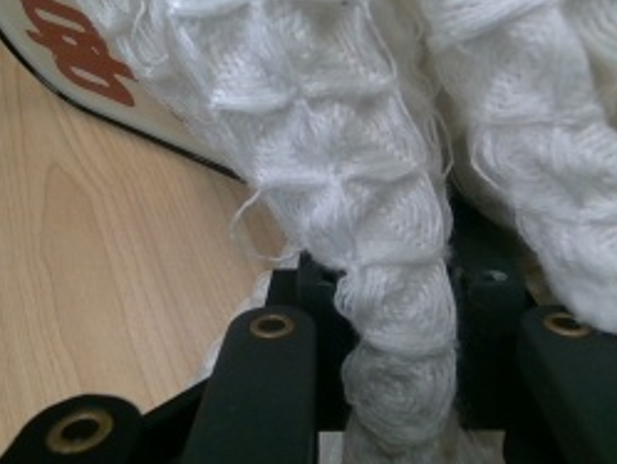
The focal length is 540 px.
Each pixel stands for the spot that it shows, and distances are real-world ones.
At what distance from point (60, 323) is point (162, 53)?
118 millimetres

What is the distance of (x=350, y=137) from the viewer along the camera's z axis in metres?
0.069

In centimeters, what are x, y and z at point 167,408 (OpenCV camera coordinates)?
(-1.7, 2.1, 6.8)

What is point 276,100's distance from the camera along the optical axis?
70 mm

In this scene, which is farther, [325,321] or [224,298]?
[224,298]

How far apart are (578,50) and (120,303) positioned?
0.468 ft

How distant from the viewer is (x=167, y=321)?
157 millimetres

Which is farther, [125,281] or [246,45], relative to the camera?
[125,281]

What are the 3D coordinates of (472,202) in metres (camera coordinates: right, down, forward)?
(0.027, -0.005, 0.086)

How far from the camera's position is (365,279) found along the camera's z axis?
0.072 metres

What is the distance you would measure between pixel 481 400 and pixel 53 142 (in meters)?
0.177

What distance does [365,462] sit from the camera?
7.6cm

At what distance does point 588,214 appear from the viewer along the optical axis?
68 mm

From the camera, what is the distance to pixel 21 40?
0.576 feet

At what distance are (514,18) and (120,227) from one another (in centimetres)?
14.3

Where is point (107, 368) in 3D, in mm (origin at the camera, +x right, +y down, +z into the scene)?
(-57, 39, 160)

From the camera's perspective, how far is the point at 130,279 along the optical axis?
0.166 m

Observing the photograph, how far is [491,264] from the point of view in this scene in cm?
7.8

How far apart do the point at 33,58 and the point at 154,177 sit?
58mm
